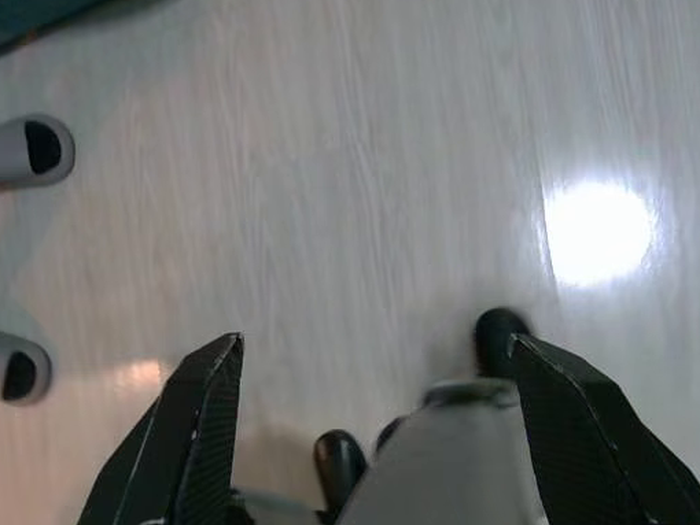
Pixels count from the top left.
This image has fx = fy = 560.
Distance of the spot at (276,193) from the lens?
732 millimetres
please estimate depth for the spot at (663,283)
592 millimetres
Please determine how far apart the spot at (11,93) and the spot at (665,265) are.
947 millimetres
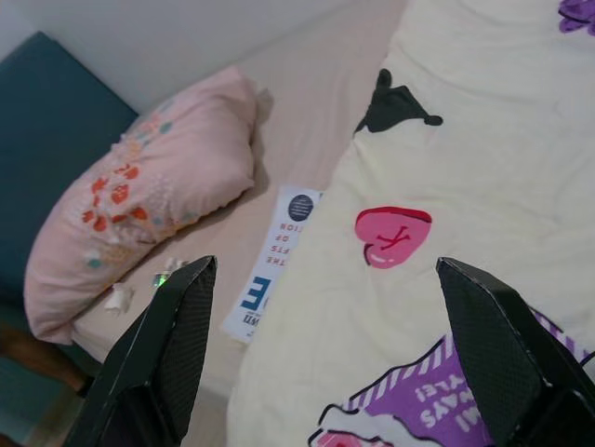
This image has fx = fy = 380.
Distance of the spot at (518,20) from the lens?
402 millimetres
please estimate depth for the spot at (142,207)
699 millimetres
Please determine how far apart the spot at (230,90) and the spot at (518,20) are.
536 millimetres
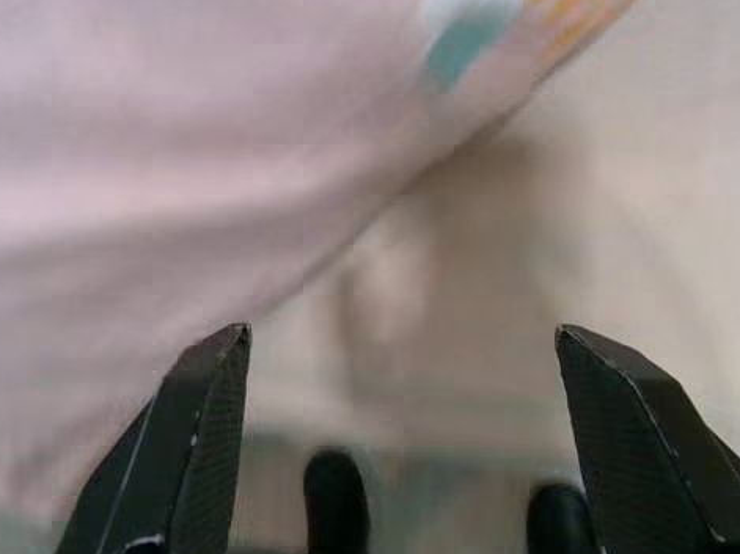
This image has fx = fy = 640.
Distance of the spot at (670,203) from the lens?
186 millimetres
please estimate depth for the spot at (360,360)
207 millimetres
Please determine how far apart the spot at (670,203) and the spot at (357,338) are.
102 millimetres
